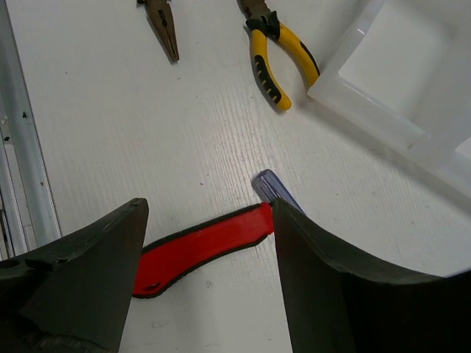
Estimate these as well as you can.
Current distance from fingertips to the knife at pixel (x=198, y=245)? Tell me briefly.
0.128 m away.

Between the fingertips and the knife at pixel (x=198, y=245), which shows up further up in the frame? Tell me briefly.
The fingertips are further up in the frame.

